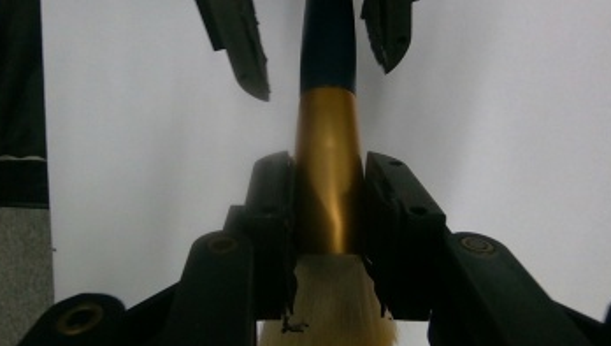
Question: Out of the surface at (315, 188) and the surface at (181, 99), which one is the farther away?
Answer: the surface at (181, 99)

Question: Out of the surface at (174, 187) and the surface at (320, 118), which one is the farther away?
Answer: the surface at (174, 187)

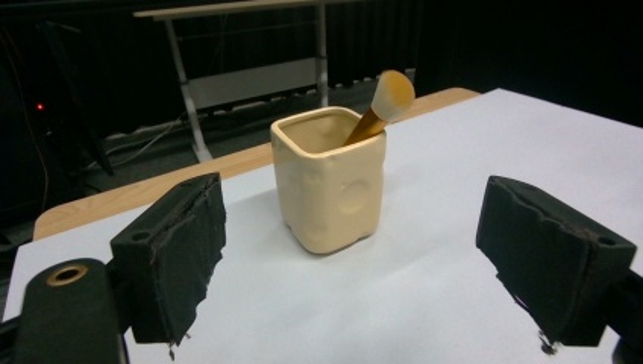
Question: Out of the surface at (179, 26) and the surface at (466, 140), which one is the farther away?
Answer: the surface at (179, 26)

Question: Out of the surface at (387, 38) and the surface at (128, 175), which one is the farther away?
Answer: the surface at (387, 38)

